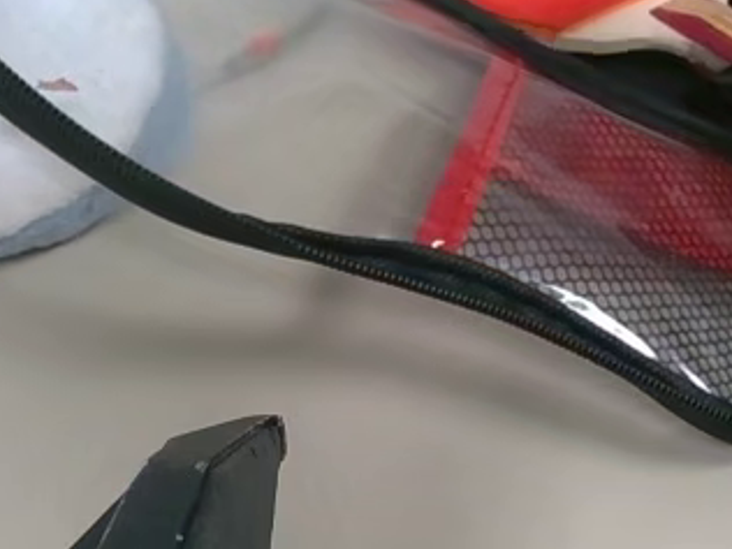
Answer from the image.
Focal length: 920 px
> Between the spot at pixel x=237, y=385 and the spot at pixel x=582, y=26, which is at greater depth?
spot at pixel x=582, y=26
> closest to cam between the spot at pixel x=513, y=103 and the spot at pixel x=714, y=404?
spot at pixel x=714, y=404
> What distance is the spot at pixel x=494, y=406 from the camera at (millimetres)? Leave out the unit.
221
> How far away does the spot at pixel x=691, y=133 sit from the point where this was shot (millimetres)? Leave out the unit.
271
